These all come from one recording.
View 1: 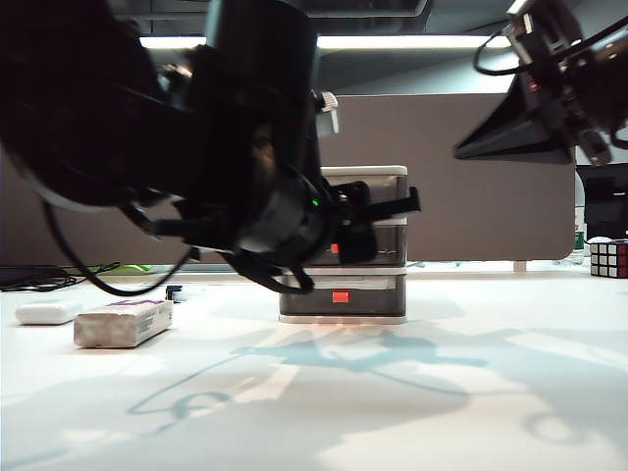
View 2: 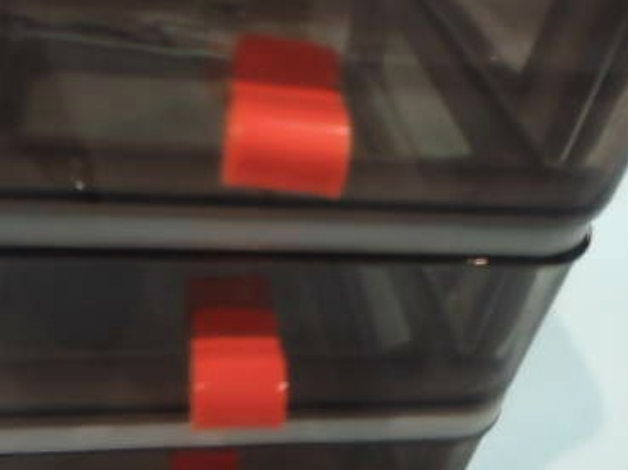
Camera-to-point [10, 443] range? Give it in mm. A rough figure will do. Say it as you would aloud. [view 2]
one hundred forty-five millimetres
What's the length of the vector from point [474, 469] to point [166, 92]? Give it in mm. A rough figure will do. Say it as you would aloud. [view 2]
one hundred sixty millimetres
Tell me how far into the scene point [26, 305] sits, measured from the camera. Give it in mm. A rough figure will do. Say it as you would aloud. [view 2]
one hundred thirty millimetres
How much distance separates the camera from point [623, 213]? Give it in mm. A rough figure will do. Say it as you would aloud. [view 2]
three hundred sixty-four millimetres
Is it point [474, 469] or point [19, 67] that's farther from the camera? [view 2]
point [474, 469]
